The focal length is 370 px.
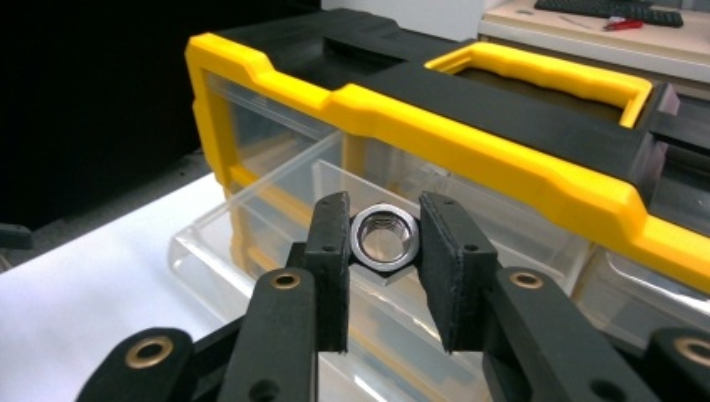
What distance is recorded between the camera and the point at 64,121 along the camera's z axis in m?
1.167

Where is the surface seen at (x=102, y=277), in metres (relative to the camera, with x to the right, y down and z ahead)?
(-0.325, 0.099, 0.467)

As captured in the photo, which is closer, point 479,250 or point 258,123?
point 479,250

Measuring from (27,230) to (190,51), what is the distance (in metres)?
0.237

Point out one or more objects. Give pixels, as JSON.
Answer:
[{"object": "large steel nut", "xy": [382, 235]}, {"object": "clear drawer", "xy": [253, 243]}]

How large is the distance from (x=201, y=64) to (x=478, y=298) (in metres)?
0.231

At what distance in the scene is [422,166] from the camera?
17.7 centimetres

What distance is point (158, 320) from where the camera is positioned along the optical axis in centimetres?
42.2

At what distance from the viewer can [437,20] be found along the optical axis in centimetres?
130.0

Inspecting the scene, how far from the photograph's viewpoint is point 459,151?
147mm

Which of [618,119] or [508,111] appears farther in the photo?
[618,119]

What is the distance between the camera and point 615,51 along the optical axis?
3.283ft

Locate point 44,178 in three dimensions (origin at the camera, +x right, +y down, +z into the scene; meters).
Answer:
(-1.020, -0.074, 1.190)

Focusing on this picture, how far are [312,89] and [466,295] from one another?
151mm

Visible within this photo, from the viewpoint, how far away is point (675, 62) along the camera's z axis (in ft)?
3.070

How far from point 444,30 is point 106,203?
4.826 feet

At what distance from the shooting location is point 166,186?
61.55 inches

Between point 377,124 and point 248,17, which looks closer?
point 377,124
